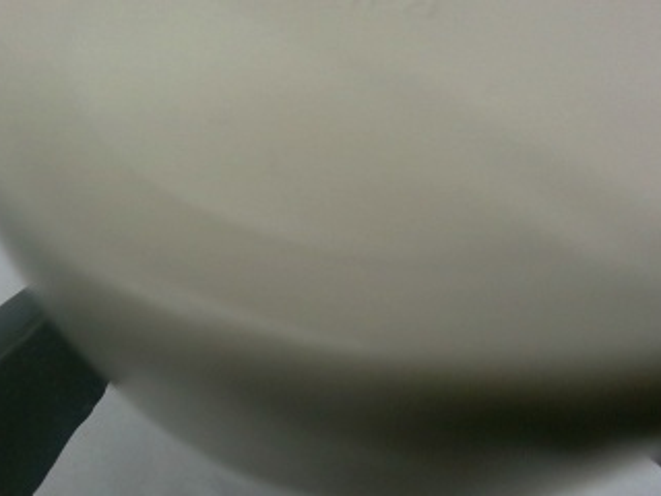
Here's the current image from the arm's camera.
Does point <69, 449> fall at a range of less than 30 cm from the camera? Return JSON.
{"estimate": true}
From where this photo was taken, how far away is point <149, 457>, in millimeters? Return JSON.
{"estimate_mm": 118}
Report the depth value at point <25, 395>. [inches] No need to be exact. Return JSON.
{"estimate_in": 2}
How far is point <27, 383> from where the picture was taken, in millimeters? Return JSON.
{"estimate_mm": 57}
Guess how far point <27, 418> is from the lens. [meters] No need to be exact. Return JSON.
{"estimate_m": 0.06}
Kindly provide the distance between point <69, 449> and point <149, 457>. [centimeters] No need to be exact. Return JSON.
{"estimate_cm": 2}
